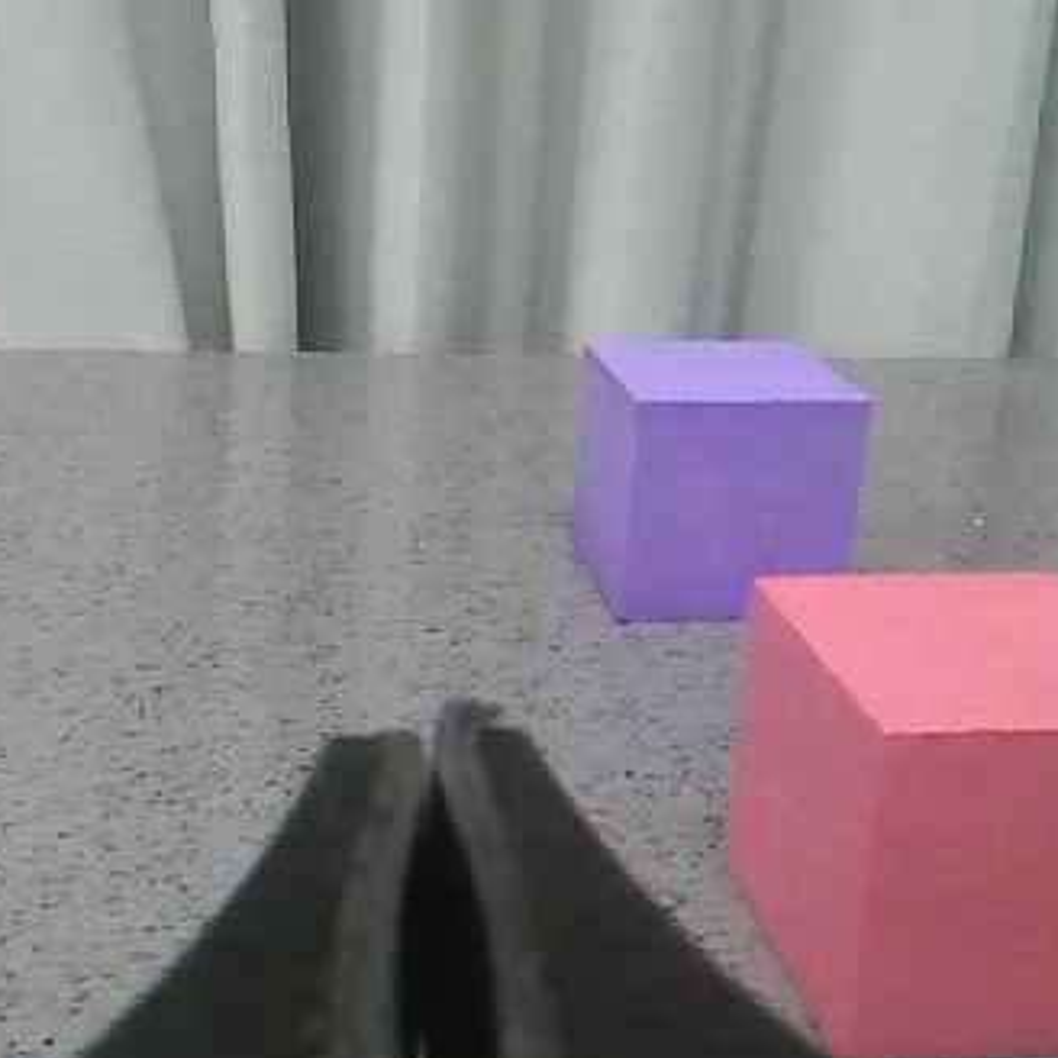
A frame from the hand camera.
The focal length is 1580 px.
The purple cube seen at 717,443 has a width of 3.0 inches.
